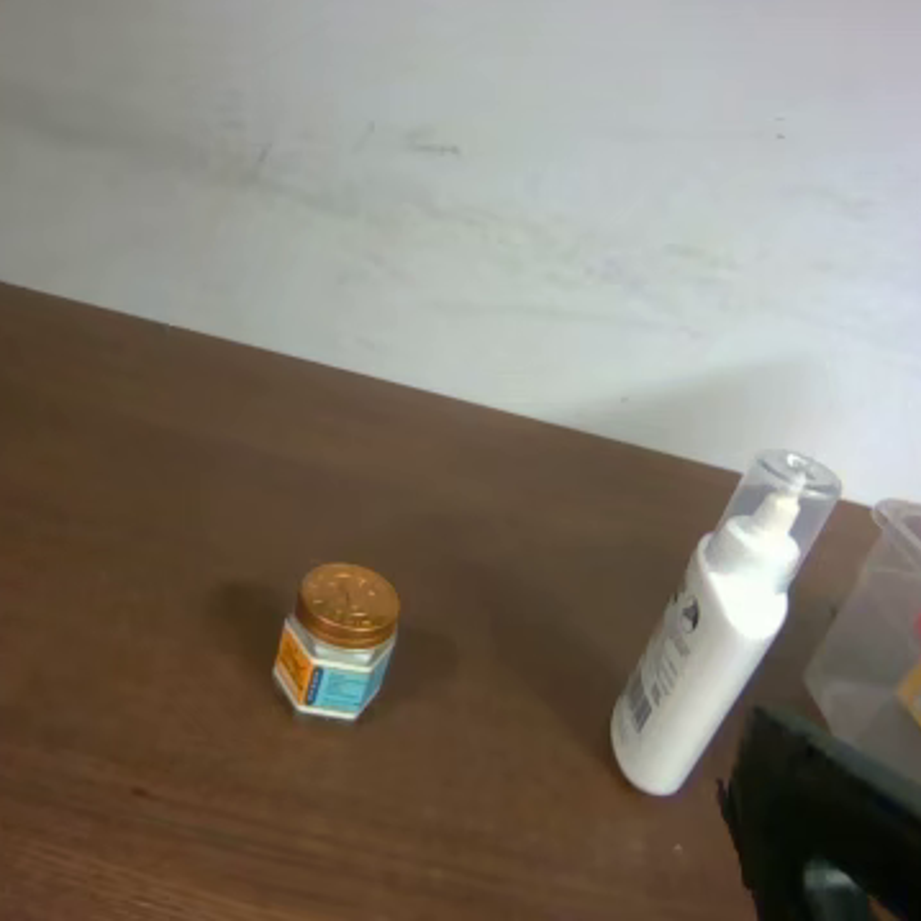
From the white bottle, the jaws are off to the left as seen in the photo.
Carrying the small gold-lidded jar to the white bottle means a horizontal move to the right in the frame.
